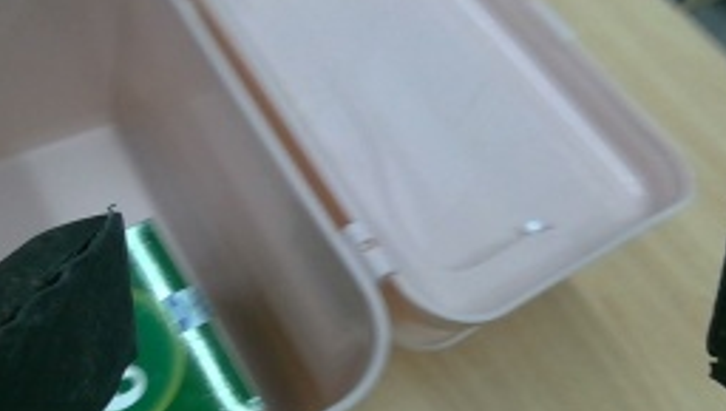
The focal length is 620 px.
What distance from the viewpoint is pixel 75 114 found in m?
0.325

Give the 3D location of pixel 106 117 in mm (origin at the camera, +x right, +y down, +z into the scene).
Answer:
(-141, -48, 337)

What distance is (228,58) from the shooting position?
250mm

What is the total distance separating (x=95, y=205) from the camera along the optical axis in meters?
0.318

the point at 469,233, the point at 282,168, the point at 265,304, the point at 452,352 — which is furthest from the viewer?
the point at 452,352

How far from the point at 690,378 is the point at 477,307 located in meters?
0.195

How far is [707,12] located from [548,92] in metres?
1.470

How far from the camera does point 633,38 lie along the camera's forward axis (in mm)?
469

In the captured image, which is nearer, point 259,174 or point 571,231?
point 259,174

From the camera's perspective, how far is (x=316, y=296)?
0.216 m

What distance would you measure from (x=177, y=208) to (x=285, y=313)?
102mm

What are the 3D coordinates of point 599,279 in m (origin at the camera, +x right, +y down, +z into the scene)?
(0.135, 0.042, 0.351)

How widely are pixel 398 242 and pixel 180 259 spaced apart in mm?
143

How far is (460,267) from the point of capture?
8.74 inches

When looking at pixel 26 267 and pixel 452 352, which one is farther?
pixel 452 352

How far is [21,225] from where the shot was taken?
11.97 inches

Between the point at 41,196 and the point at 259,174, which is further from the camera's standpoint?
the point at 41,196

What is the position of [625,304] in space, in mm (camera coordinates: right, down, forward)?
(147, 56, 345)

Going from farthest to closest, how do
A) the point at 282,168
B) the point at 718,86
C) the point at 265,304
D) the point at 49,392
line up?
the point at 718,86 > the point at 265,304 > the point at 282,168 > the point at 49,392

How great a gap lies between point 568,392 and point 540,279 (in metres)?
0.124

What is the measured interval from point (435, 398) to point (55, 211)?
0.694 ft

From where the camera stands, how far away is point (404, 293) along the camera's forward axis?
7.53 inches

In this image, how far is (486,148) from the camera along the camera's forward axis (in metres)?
0.270
